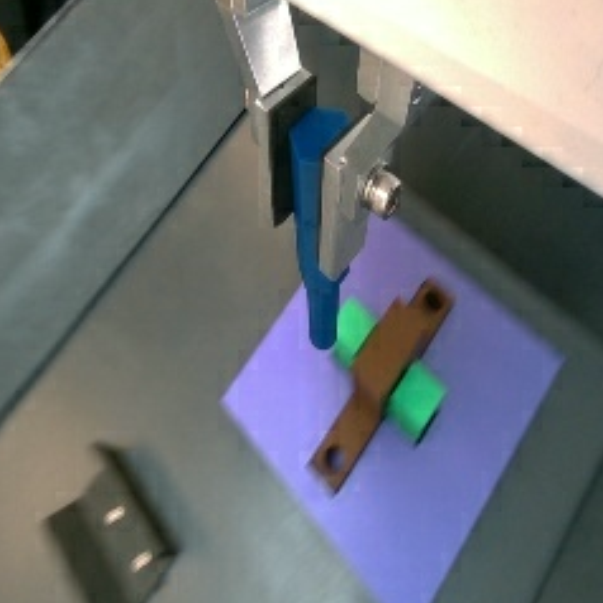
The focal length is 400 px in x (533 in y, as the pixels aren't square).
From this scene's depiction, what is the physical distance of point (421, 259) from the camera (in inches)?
16.24

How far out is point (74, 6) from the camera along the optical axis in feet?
1.582

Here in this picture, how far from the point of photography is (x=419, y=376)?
1.064 ft

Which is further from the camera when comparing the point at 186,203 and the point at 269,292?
the point at 186,203

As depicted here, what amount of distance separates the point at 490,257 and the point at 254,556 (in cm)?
35.8

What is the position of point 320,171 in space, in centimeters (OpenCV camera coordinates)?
(0.6, -3.0, 12.3)

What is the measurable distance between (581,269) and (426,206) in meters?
0.168

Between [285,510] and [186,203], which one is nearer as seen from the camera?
[285,510]

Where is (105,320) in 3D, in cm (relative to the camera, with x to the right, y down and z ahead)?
(-25.9, 1.9, 51.2)

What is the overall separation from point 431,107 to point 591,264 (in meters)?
0.189

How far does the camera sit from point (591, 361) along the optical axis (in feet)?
1.340

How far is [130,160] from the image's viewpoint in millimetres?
522

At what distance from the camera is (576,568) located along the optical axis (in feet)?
1.126

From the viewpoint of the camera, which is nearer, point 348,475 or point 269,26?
point 269,26

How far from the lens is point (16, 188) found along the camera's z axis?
1.553ft

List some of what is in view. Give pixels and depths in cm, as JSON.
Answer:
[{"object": "lavender board", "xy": [457, 505], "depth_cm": 34.0}, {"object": "dark fixture", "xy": [107, 538], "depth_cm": 42.2}]

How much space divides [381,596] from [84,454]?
0.356 metres

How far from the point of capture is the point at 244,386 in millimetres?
401
